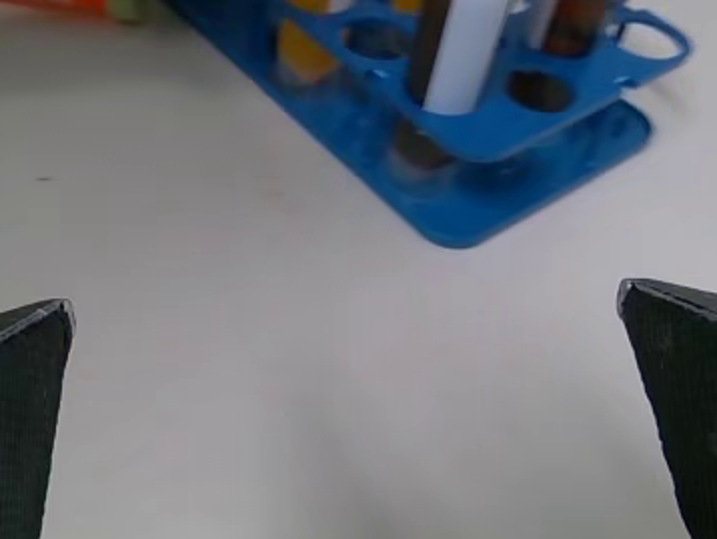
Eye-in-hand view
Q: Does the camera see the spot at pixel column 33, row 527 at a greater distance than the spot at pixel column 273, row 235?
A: no
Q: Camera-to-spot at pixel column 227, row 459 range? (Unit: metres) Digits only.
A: 0.217
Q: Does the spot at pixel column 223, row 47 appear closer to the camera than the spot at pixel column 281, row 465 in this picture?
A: no
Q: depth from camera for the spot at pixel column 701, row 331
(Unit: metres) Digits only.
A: 0.088
